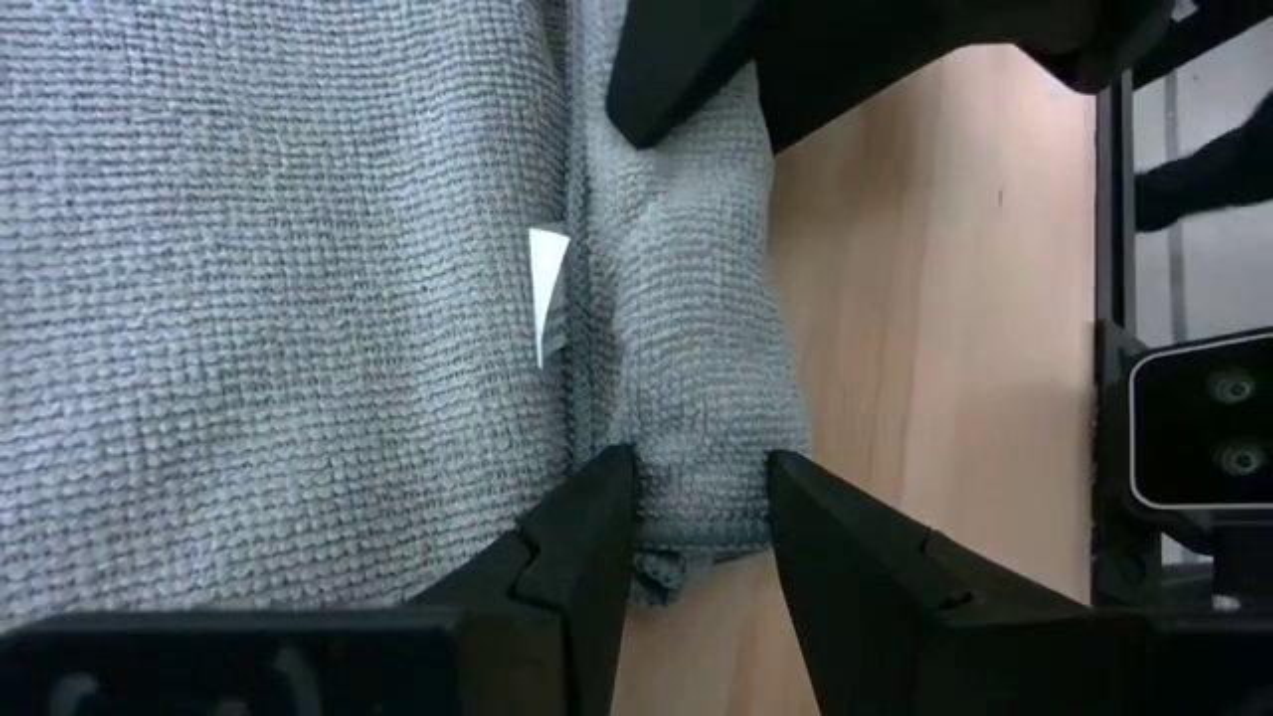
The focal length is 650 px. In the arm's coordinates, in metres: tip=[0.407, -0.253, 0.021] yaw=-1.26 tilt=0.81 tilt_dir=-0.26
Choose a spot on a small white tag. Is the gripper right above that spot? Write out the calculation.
Small white tag: at (547, 289)
Going straight down, the gripper lands at: (701, 476)
Error right in the picture ≈ -0.030 m
Error up in the picture ≈ 0.027 m
Picture right, in the arm's axes = (cos(yaw), sin(yaw)) = (cos(-1.26), sin(-1.26)) = (0.306, -0.952)
Picture up, in the arm's axes = (-sin(yaw), cos(yaw)) = (0.952, 0.306)
Move = error right × picture right + error up × picture up = -0.030 × (0.306, -0.952) + 0.027 × (0.952, 0.306) = (0.017, 0.037) m
New position = tip + move = (0.407, -0.253) + (0.017, 0.037) = (0.424, -0.216) m
Length of the move = √(0.017² + 0.037²) = 0.041 m
Lined up (within 0.02 m)? 0.041 ≥ 0.02, so no
